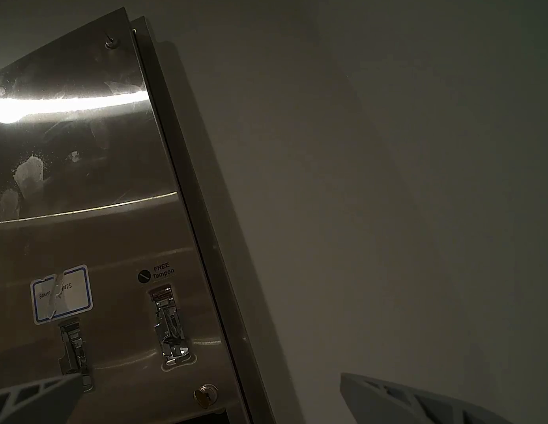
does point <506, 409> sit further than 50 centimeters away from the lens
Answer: No
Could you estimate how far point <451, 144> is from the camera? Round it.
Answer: 50 centimeters, roughly.
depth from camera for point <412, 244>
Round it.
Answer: It's roughly 46 centimeters from the lens.
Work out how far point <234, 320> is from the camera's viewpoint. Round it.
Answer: 44 centimeters.
